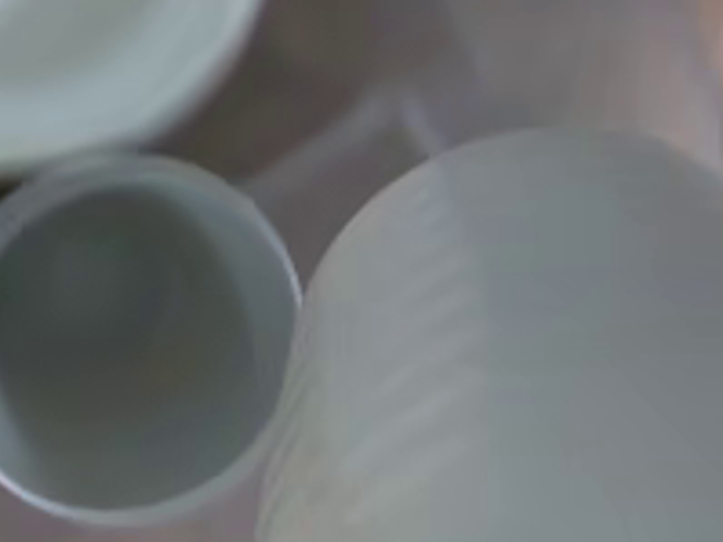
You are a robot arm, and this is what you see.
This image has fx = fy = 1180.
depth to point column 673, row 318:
3.6 in
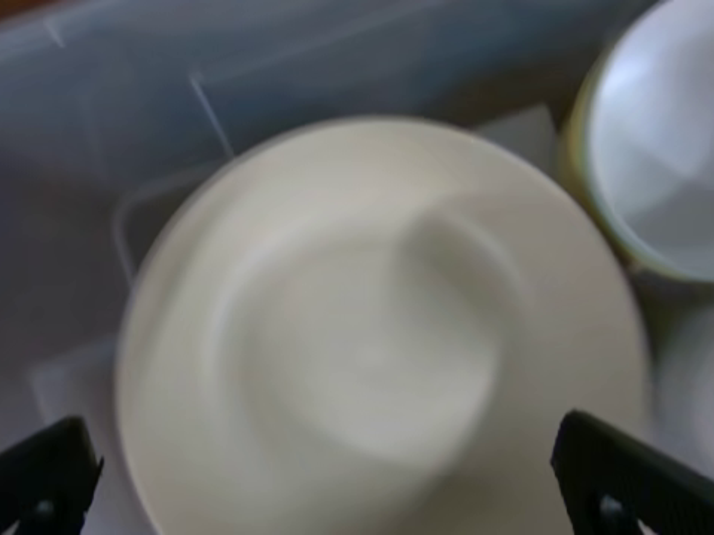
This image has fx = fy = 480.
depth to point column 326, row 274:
9.2 in
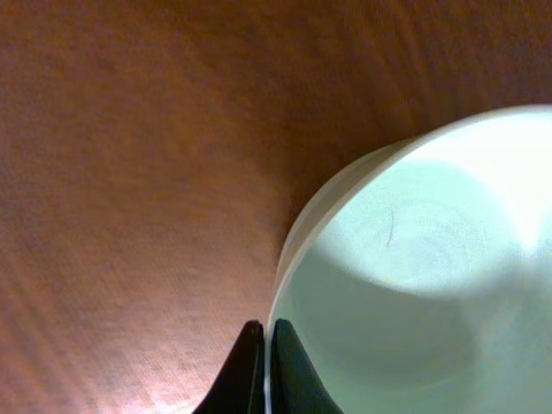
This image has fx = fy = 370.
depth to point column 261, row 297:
5.3 in
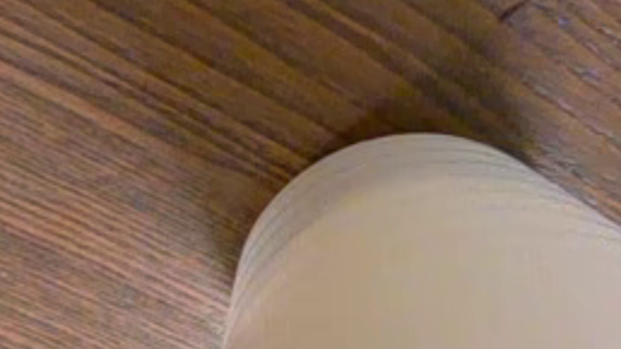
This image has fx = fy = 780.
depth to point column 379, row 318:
3.3 in
